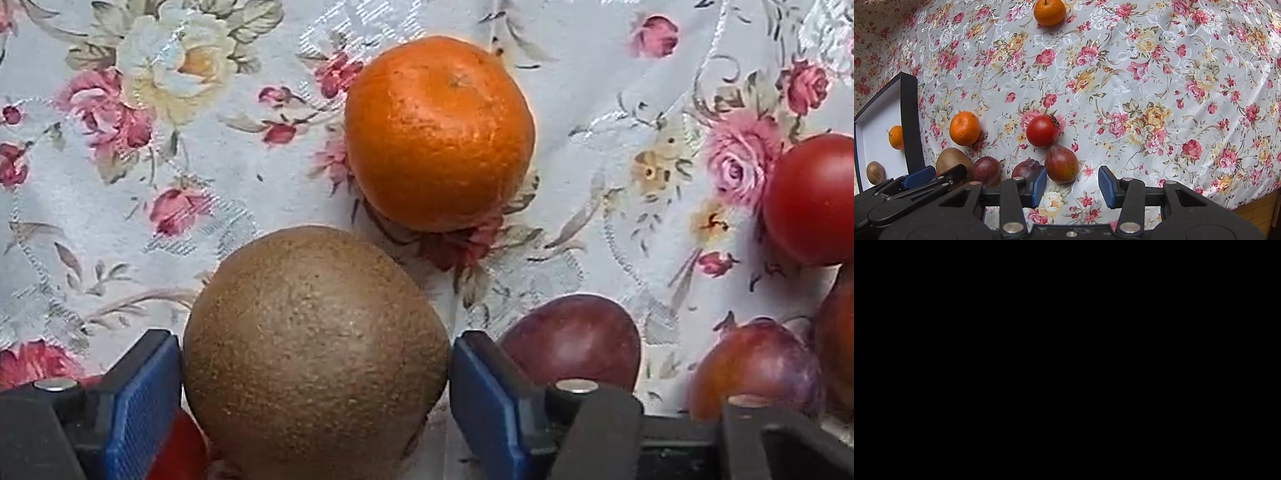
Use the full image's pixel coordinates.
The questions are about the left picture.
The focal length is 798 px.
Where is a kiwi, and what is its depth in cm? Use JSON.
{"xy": [317, 363], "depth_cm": 14.7}
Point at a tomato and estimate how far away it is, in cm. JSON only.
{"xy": [827, 198], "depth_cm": 17.0}
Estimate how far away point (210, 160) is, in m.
0.195
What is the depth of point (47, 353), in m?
0.182
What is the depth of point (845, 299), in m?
0.171
